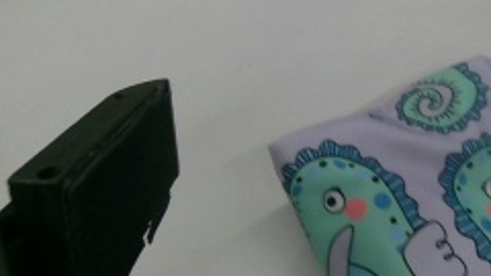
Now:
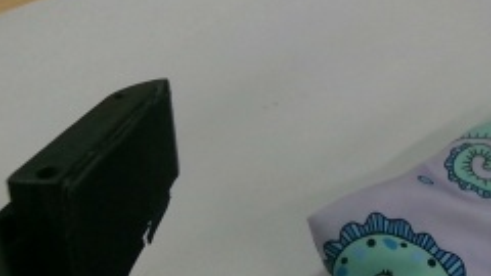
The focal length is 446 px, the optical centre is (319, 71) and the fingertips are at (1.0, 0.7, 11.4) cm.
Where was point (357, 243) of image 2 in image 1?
[311, 164]
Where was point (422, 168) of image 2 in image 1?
[375, 109]
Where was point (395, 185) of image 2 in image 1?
[349, 120]
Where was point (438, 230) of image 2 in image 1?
[385, 156]
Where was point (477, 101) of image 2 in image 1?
[432, 59]
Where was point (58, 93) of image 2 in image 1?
[49, 59]
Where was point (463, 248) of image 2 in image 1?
[405, 171]
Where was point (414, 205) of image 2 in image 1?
[364, 137]
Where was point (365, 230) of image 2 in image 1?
[318, 154]
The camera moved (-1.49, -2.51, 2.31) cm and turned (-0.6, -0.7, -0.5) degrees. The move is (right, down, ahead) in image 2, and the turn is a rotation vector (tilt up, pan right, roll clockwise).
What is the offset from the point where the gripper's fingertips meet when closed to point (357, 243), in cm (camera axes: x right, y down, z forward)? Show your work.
Match in image 1: (311, 164)
Lens distortion: small
With the camera's turn undone = (311, 164) rotated by (0.6, 0.7, 0.5) degrees = (316, 159)
Shift in y = 159 - 243 = -84 px
Pixels from centre = 159 - 71 = 88 px
Depth = (focal length * move down - pixels from centre * move ahead) / shift = (446 * (-2.51) - 88 * 2.31) / (-84) = (-1119.46 - 203.28) / (-84) = -1322.74 / (-84) = 15.7 cm
Right of the camera = (x - centre x) * depth / focal length = (357 - 319) * 15.7 / 446 = 1.3 cm
Down from the camera = (y - centre y) * depth / focal length = (243 - 71) * 15.7 / 446 = 6.1 cm
Offset = (right, down, depth) - fingertips = (1.3, 6.1, 15.7) - (1.0, 0.7, 11.4) = (0.3, 5.4, 4.3) cm
Is that point where the fingertips would close? no
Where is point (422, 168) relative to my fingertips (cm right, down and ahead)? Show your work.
Match in image 1: (375, 109)
Lens distortion: small
With the camera's turn undone = (375, 109) rotated by (0.6, 0.7, 0.5) degrees = (380, 105)
Shift in y = 105 - 168 = -63 px
Pixels from centre = 105 - 71 = 34 px
Depth = (focal length * move down - pixels from centre * move ahead) / shift = (446 * (-2.51) - 34 * 2.31) / (-63) = (-1119.46 - 78.54) / (-63) = -1198 / (-63) = 19.0 cm
Right of the camera = (x - centre x) * depth / focal length = (422 - 319) * 19.0 / 446 = 4.4 cm
Down from the camera = (y - centre y) * depth / focal length = (168 - 71) * 19.0 / 446 = 4.1 cm
Offset = (right, down, depth) - fingertips = (4.4, 4.1, 19.0) - (1.0, 0.7, 11.4) = (3.4, 3.4, 7.6) cm
Is that point where the fingertips would close? no
